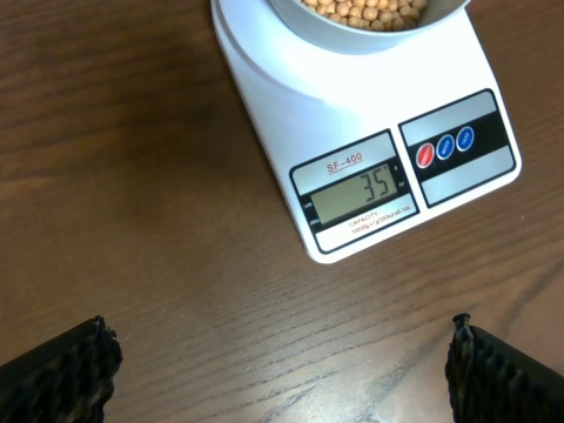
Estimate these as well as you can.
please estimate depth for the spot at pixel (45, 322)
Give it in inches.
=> 8.7 inches
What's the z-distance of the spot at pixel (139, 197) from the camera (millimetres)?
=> 232 millimetres
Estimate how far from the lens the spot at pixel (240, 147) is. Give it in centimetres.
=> 24.0 centimetres
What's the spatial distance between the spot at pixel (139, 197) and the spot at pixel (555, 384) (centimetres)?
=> 21.7 centimetres
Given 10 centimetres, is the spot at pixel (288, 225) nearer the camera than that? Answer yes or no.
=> No
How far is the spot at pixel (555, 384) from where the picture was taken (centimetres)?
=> 6.7 centimetres
